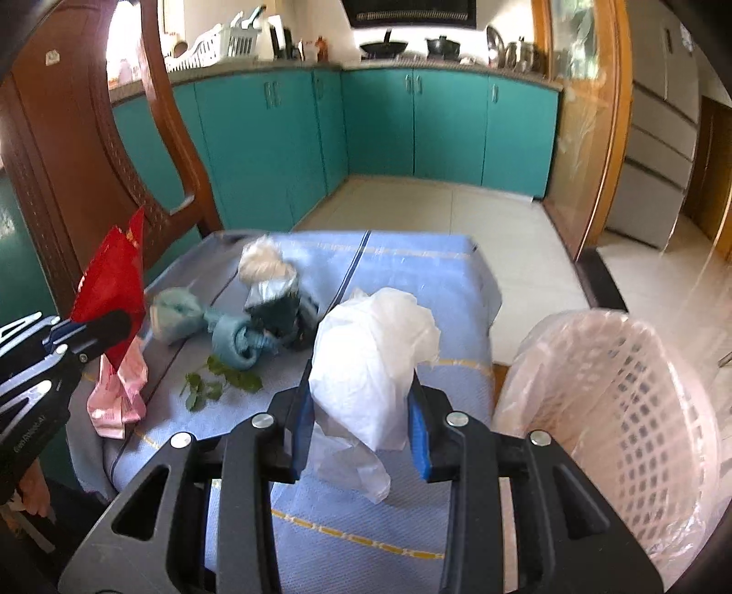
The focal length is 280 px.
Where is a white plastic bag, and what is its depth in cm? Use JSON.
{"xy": [372, 341], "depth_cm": 9.2}
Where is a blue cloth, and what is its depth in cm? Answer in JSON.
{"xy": [443, 271], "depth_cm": 31.7}
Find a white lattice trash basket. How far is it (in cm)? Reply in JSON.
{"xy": [593, 378], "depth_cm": 21.6}
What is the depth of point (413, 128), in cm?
140.0
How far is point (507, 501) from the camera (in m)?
0.102
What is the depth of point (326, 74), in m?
1.127
